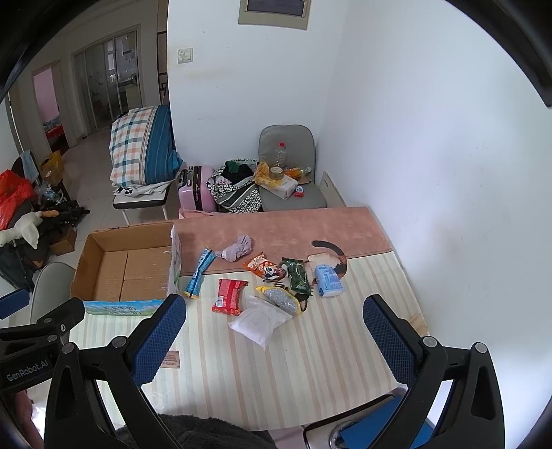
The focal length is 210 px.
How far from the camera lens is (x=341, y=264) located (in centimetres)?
68.6

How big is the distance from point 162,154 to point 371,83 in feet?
4.119

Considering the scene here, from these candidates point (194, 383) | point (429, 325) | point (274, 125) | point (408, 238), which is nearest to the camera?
point (194, 383)

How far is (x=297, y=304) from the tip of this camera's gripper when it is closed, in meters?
0.453

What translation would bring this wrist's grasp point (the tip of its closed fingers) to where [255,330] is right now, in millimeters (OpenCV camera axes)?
(-47, 205, 361)

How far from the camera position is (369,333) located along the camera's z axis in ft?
1.746

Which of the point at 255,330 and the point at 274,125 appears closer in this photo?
the point at 255,330

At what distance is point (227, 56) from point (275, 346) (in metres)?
1.364

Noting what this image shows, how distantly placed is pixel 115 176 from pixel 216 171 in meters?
0.733

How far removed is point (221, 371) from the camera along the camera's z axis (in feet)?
1.441

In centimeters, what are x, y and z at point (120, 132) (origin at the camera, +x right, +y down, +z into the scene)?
(-106.3, -70.2, 106.3)

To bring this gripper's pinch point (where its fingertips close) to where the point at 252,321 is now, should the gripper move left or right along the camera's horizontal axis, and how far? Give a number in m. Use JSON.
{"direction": "left", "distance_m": 0.057}

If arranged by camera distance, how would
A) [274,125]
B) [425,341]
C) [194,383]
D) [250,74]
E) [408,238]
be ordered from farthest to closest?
1. [274,125]
2. [250,74]
3. [408,238]
4. [194,383]
5. [425,341]

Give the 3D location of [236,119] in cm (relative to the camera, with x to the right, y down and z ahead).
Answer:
(-23.8, -72.4, 119.9)

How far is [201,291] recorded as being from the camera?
575mm

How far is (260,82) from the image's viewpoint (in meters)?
1.025

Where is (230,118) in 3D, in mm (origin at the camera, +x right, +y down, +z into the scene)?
(-276, -728, 1183)

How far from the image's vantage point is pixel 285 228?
0.764m

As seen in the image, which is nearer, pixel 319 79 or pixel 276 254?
pixel 276 254

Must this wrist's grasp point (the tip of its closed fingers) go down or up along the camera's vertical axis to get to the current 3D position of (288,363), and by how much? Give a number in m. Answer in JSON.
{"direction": "down", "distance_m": 0.295}

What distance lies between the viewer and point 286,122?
125.9cm

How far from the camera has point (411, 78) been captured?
47.6cm

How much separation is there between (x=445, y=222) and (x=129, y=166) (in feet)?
5.415

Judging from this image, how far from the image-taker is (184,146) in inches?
49.88

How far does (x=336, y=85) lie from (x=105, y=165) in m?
2.947

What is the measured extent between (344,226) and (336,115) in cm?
72.2

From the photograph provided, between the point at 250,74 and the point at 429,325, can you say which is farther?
the point at 250,74
